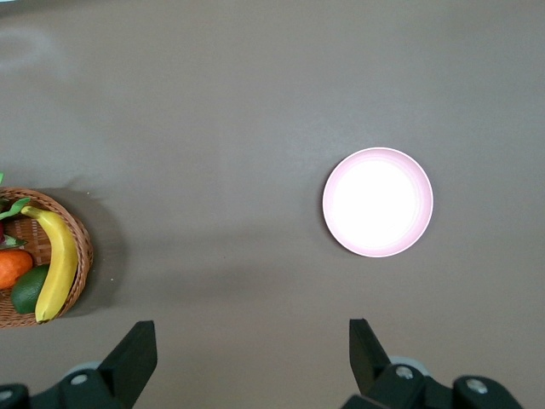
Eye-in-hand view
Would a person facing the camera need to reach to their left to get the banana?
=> no
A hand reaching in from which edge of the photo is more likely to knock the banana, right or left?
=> left
